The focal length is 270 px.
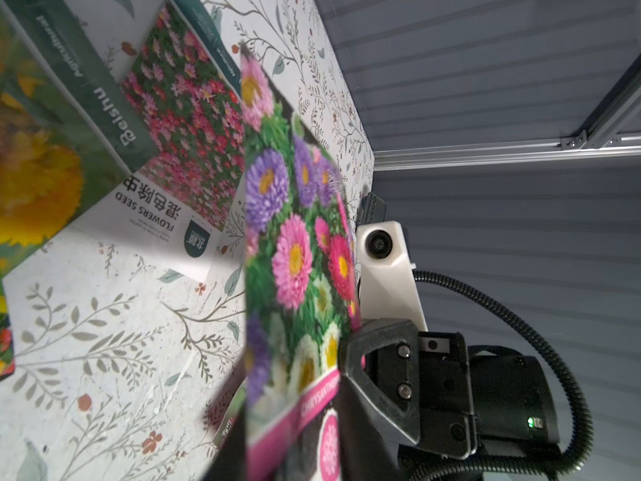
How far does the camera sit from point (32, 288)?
113 millimetres

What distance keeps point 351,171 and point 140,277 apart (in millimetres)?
470

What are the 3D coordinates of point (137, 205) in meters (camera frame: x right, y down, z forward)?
(-0.114, -0.021, 0.157)

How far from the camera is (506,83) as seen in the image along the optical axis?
522 mm

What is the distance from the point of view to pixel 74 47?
4.82 inches

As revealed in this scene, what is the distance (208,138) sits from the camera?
205mm

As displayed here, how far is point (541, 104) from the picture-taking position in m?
0.561

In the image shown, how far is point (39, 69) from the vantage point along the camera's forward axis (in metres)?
0.111

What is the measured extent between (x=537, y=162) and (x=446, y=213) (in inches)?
8.57

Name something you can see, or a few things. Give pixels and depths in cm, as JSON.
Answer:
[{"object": "pink-field packet", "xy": [177, 138], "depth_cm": 18.1}, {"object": "yellow-flower packet", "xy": [35, 178], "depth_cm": 11.2}]

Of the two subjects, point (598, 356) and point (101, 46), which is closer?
point (101, 46)

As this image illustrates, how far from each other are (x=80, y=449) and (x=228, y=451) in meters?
0.141

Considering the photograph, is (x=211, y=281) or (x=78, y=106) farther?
(x=211, y=281)

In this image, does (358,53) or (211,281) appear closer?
(211,281)

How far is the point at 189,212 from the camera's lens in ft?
0.635

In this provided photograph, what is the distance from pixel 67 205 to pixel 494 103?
69.3 centimetres

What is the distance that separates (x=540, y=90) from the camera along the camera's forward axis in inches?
20.88

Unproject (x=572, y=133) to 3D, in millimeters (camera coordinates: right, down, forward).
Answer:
(533, -215, 631)
